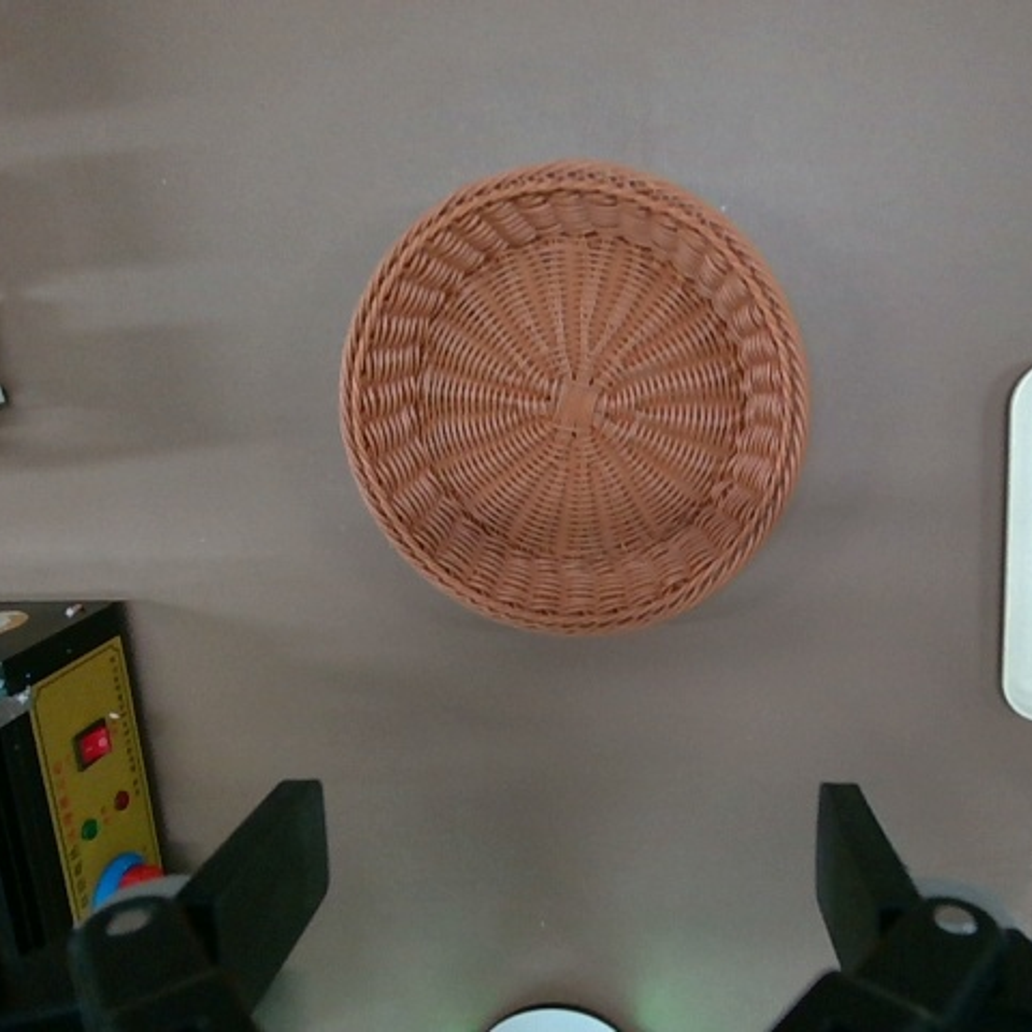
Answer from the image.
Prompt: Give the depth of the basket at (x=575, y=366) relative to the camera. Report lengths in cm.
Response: 55.7 centimetres from the camera.

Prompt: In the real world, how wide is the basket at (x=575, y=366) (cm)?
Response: Looks like 28.9 centimetres.

